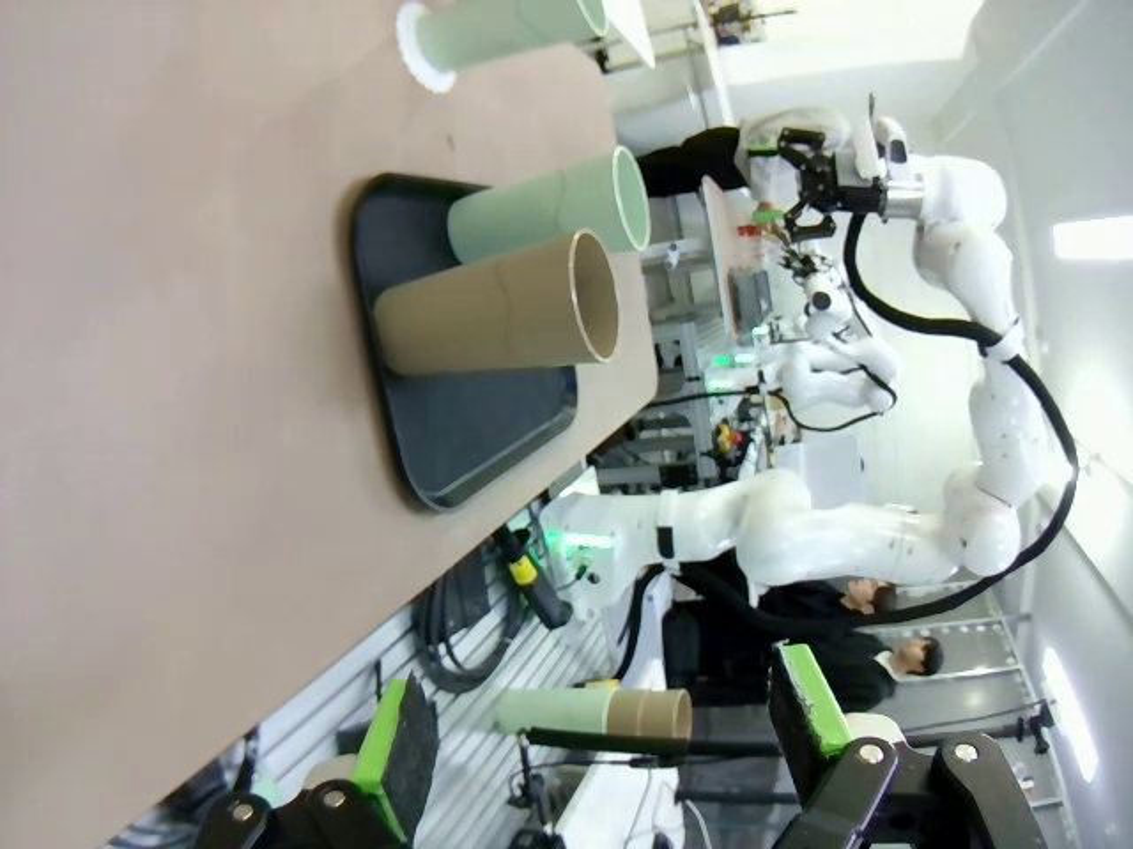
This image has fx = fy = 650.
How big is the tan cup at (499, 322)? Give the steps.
True size ≈ 16.5 cm
Edge pixels: (385, 356), (614, 289)
Size in the image = √((614 − 385)² + (356 − 289)²) = 239 px
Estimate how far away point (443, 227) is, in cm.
52.7
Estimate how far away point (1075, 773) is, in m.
2.076
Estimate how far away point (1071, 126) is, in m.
2.308
